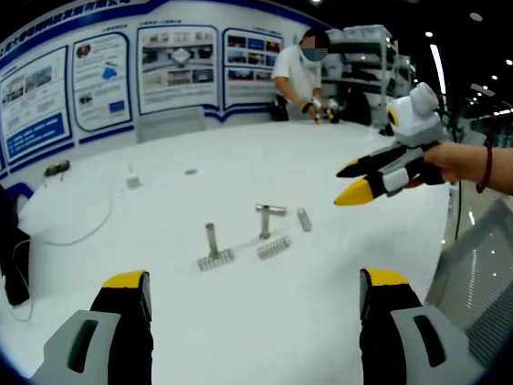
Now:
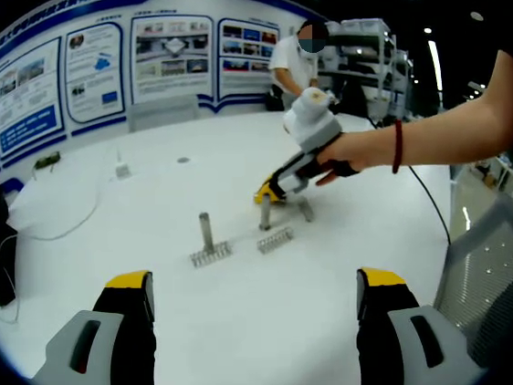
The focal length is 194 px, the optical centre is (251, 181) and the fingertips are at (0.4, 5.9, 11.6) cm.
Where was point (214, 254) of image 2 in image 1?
[219, 259]
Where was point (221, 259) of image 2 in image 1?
[224, 264]
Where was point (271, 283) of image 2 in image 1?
[269, 285]
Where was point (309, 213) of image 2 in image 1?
[307, 223]
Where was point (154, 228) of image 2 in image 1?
[164, 236]
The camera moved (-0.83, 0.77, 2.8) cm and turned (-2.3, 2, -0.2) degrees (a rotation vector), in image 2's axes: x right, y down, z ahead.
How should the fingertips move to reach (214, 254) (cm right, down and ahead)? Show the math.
Match in image 1: (219, 259)
Lens distortion: small
Corrected for the turn = (219, 259) rotated by (2.3, -2, 0.2) degrees = (212, 250)
Parallax in y = 250 - 254 = -4 px, too small to triangulate
Estimated depth ≈ 23.2 cm
Right of the camera ≈ -4.7 cm
Down from the camera ≈ 9.3 cm
Offset = (right, down, depth) - fingertips = (-4.7, 9.3, 23.2) - (0.4, 5.9, 11.6) = (-5.1, 3.4, 11.6) cm
Would the fingertips close on that exact spot? no
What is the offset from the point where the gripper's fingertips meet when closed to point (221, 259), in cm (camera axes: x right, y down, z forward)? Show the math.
Match in image 1: (224, 264)
Lens distortion: small
Corrected for the turn = (224, 264) rotated by (2.3, -2, 0.2) degrees = (217, 255)
Parallax in x = 217 - 221 = -4 px, too small to triangulate
Estimated depth ≈ 22.6 cm
Right of the camera ≈ -3.8 cm
Down from the camera ≈ 9.7 cm
Offset = (right, down, depth) - fingertips = (-3.8, 9.7, 22.6) - (0.4, 5.9, 11.6) = (-4.2, 3.8, 11.0) cm
Would the fingertips close on that exact spot? no
